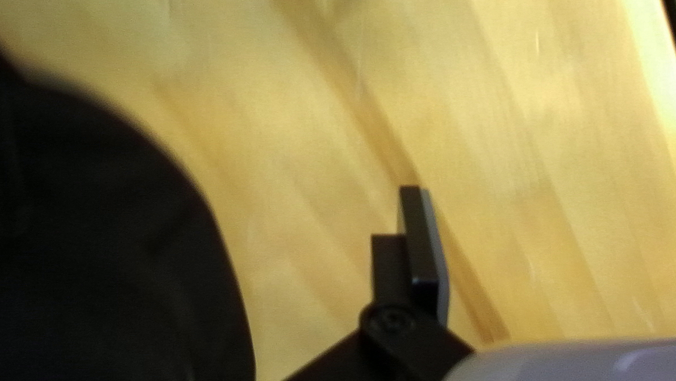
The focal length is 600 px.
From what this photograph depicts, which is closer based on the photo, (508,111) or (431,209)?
(431,209)

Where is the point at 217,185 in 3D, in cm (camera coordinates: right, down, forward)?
(-6.0, -0.3, 29.5)

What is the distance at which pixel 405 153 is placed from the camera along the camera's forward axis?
286mm

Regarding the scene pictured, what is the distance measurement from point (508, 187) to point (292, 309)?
0.139m

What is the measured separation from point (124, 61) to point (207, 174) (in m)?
0.065

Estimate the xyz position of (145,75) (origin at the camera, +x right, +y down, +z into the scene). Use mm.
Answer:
(-86, -51, 262)

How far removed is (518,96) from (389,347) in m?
0.200

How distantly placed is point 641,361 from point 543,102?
0.215 meters

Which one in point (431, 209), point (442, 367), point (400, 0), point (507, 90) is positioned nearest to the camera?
point (442, 367)

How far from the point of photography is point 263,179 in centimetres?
29.3

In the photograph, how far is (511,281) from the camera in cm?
33.3

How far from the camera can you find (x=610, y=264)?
32.7cm

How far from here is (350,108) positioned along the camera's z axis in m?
0.273

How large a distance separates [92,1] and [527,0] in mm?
183

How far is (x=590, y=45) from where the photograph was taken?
10.14 inches

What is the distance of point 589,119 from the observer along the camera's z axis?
0.277 meters

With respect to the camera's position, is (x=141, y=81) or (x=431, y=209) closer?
(x=431, y=209)

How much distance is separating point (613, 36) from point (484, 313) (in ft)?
0.556

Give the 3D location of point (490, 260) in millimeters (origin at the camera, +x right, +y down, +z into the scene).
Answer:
(84, 38, 324)

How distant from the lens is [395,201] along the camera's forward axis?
30.1 centimetres

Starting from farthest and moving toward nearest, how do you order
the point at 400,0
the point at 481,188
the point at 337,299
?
1. the point at 337,299
2. the point at 481,188
3. the point at 400,0

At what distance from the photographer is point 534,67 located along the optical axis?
26.3 centimetres
